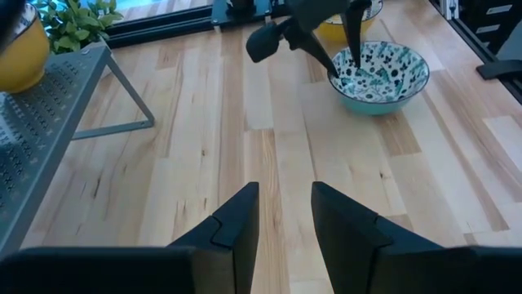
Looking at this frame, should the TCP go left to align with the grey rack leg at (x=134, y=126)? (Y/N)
Y.

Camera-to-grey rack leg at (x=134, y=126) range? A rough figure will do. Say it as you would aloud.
Forty-two centimetres.

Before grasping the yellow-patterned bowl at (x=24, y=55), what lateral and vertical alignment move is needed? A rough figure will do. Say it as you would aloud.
Left by twenty-four centimetres, up by five centimetres.

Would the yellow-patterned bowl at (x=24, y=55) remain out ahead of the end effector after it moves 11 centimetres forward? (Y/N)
Y.

